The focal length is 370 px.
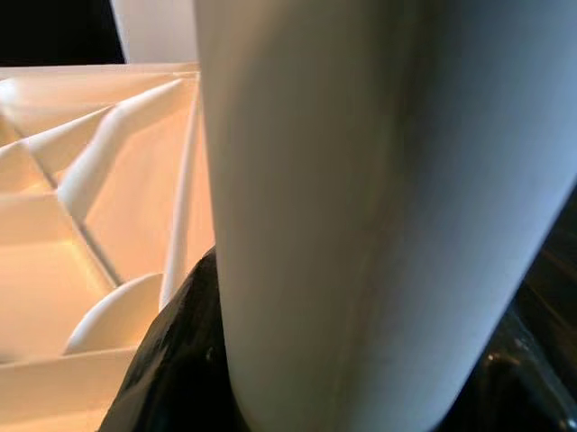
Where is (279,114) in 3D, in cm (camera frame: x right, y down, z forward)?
(-0.1, -1.3, 4.7)

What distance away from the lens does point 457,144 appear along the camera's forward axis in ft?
0.149

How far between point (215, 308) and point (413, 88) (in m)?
0.046

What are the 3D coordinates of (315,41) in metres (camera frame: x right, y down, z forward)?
(0.003, -0.020, 0.042)

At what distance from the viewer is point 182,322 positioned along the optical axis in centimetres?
6.1

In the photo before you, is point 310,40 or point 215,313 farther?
point 215,313

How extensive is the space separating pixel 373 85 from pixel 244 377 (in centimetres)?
4.9

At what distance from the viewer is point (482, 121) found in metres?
0.044

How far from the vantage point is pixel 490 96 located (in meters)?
0.043

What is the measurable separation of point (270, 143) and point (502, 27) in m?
0.030

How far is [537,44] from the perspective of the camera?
0.041 m

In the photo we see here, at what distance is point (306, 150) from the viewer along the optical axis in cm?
4.9

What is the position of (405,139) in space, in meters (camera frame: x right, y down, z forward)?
(0.015, -0.009, 0.045)

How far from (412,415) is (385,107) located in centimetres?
4.6

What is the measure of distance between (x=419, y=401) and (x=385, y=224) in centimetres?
2.9

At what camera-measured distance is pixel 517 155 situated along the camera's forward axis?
0.047 m

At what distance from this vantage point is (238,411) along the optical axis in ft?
0.201

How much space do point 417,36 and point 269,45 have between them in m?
0.017

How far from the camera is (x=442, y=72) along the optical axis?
4.2 cm

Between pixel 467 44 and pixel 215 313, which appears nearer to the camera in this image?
pixel 467 44
